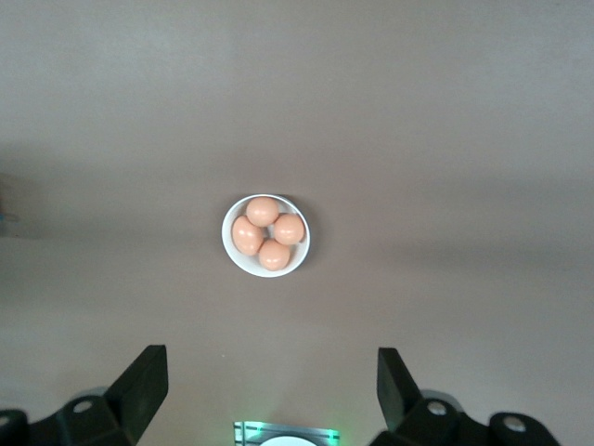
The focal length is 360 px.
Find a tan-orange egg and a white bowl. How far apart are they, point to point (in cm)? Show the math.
Tan-orange egg: pixel (275, 255), depth ≈ 48.4 cm
White bowl: pixel (248, 264), depth ≈ 51.0 cm
Gap in the image plane ≈ 4.3 cm
Depth gap = 51.0 - 48.4 = 2.6 cm
Straight-line distance = sqrt(gap in the image plane^2 + depth gap^2) = sqrt(4.3^2 + 2.6^2) = 5.0 cm
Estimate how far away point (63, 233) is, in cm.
56.7
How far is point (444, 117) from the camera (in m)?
0.451
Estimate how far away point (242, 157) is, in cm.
49.5
